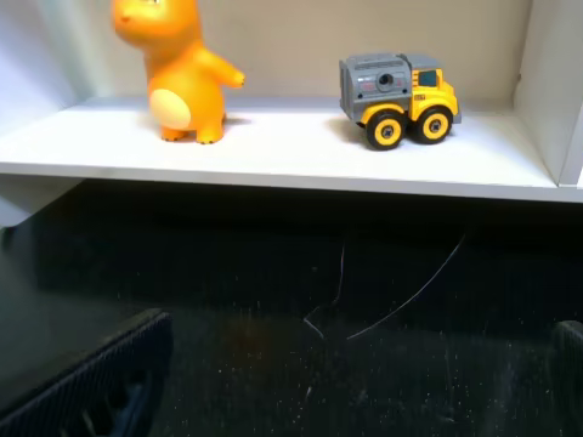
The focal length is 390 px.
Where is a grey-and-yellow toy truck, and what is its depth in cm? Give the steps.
Position in the image: (395, 89)
Endpoints: (394, 55), (403, 132)
Span in the image = √((403 - 394)² + (132 - 55)²) = 78 px
Real span ≈ 6.1 cm
Distance from the camera = focal length × real span / span in the image = 390 × 6.1 / 78 = 30.5 cm
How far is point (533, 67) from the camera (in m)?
0.352
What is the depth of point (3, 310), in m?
0.324
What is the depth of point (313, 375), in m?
0.261
